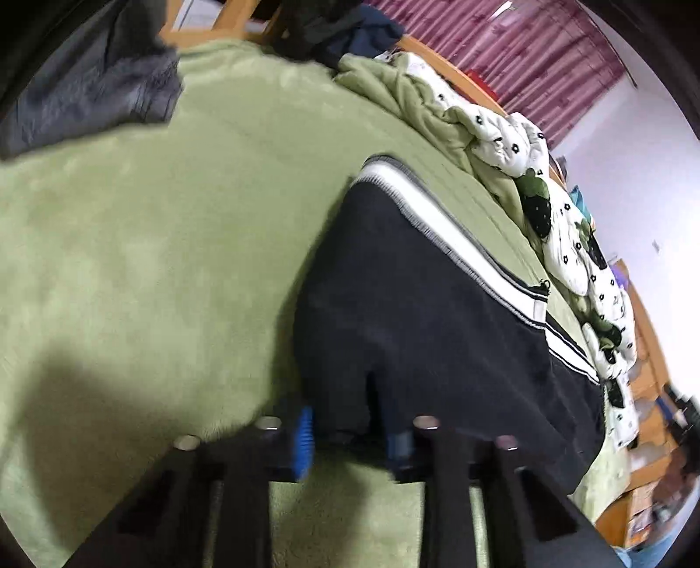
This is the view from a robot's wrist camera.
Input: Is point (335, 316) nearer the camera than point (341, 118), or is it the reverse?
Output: point (335, 316)
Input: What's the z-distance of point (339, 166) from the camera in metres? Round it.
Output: 0.24 meters
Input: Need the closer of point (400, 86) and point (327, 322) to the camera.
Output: point (327, 322)
